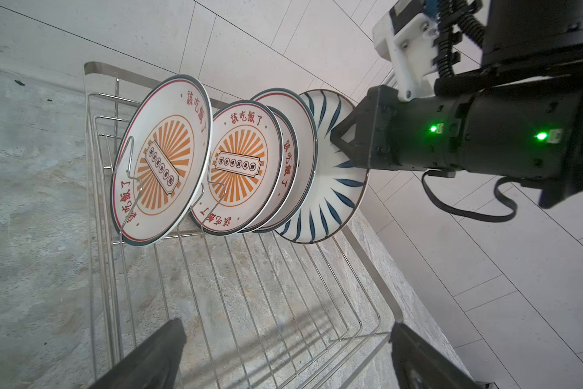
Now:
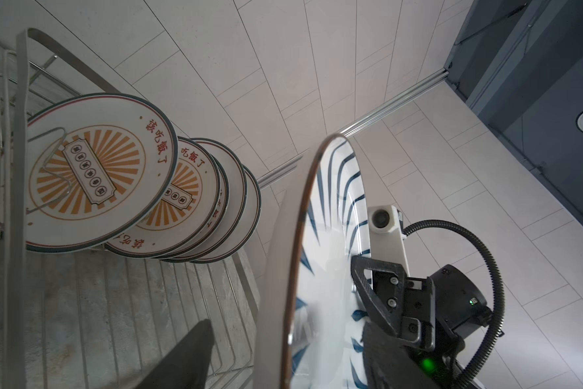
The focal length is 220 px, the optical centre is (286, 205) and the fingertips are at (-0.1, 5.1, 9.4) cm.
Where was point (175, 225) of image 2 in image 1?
[252, 194]
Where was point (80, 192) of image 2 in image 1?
[159, 187]
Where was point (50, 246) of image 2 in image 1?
[150, 238]
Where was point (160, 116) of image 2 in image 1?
[193, 83]
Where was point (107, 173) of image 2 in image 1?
[171, 163]
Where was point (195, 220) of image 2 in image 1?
[267, 182]
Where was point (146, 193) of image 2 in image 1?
[198, 167]
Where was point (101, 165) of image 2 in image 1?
[166, 157]
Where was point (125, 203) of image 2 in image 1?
[187, 184]
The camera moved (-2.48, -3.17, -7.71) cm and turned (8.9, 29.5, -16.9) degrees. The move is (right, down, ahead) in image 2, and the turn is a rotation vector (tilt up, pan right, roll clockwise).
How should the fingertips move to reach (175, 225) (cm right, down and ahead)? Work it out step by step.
Match in image 1: (252, 194)
Lens distortion: small
Without the rotation = (252, 194) rotated by (-8.9, -29.5, 16.9) degrees = (115, 198)
Shift in x = 115 - 175 = -60 px
Pixels from centre = 115 - 286 = -171 px
Depth = (focal length * move right - pixels from centre * move ahead) / shift = (220 * (-2.48) - (-171) * (-7.71)) / (-60) = (-545.6 - 1318.41) / (-60) = -1864.01 / (-60) = 31.1 cm
Right of the camera: about -15.7 cm
Down from the camera: about 2.6 cm
Offset = (right, down, depth) - fingertips = (-15.7, 2.6, 31.1) - (-0.1, 5.1, 9.4) = (-15.6, -2.5, 21.7) cm
If I closed now, would that point be between the fingertips? no
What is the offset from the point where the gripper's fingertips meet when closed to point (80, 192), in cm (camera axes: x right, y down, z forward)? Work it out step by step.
Match in image 1: (159, 187)
Lens distortion: small
Without the rotation = (159, 187) rotated by (-8.9, -29.5, 16.9) degrees = (-61, 138)
Shift in x = -61 - 80 = -141 px
Pixels from centre = -61 - 286 = -347 px
Depth = (focal length * move right - pixels from centre * move ahead) / shift = (220 * (-2.48) - (-347) * (-7.71)) / (-141) = (-545.6 - 2675.37) / (-141) = -3220.97 / (-141) = 22.8 cm
Right of the camera = (x - centre x) * depth / focal length = (80 - 286) * 22.8 / 220 = -21.3 cm
Down from the camera = (y - centre y) * depth / focal length = (192 - 205) * 22.8 / 220 = -1.3 cm
Offset = (right, down, depth) - fingertips = (-21.3, -1.3, 22.8) - (-0.1, 5.1, 9.4) = (-21.2, -6.4, 13.4) cm
If I closed now, would that point be between the fingertips? no
